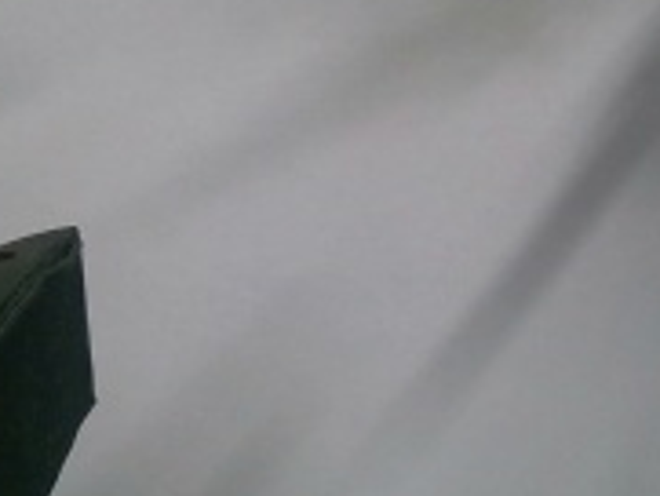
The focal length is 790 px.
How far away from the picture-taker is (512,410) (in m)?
0.193

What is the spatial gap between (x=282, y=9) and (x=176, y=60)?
48 millimetres

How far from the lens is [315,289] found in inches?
7.84

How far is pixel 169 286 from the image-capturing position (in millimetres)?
189

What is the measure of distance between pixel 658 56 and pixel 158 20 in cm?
18.9

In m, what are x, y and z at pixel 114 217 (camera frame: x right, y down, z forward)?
(-0.054, -0.008, 0.197)

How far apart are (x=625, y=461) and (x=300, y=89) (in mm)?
138

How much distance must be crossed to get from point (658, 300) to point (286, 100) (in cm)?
12.3

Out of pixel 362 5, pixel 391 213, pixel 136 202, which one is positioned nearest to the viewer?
pixel 136 202

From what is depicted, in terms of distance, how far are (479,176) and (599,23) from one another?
0.114m

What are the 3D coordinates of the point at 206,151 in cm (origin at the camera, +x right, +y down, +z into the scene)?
(-3.4, -2.6, 21.8)

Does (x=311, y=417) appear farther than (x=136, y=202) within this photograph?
No

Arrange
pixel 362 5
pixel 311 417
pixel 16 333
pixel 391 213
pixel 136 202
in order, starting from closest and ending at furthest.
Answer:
pixel 16 333, pixel 311 417, pixel 136 202, pixel 391 213, pixel 362 5

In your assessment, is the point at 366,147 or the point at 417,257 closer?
the point at 417,257

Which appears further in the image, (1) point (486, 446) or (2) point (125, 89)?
(2) point (125, 89)

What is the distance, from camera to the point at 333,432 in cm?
17.7

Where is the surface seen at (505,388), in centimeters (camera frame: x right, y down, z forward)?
(4.3, 3.5, 19.7)

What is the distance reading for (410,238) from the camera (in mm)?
218

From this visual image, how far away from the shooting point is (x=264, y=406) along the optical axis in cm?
17.6

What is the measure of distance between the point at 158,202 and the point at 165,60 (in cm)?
5.5

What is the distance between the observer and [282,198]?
0.215 metres

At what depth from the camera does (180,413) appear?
0.557 ft

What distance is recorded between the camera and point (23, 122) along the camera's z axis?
207 millimetres
